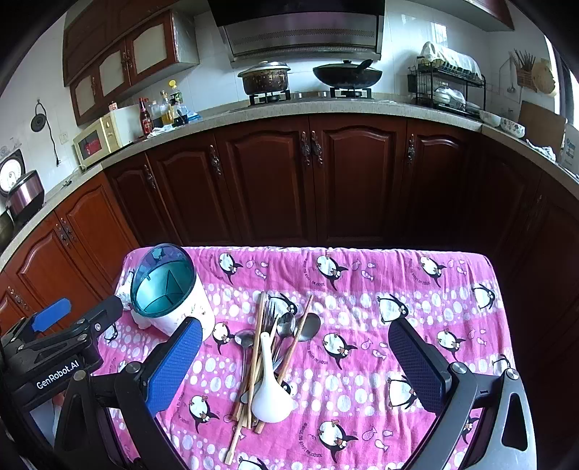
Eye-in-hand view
Operator: Okay, pixel (295, 282) versus pixel (364, 339): which one's closer to the camera?
Robot: pixel (364, 339)
Operator: Pixel (448, 211) vs pixel (394, 375): how much deeper into the scene is the first, in millimetres? Leave out the unit.
Robot: 655
Operator: Does pixel (237, 393) lie farther from the camera than pixel (310, 424)?
Robot: yes
Operator: Where along the depth axis is pixel (278, 174), counting from the camera, in millimetres? Leave out the unit.
Robot: 931
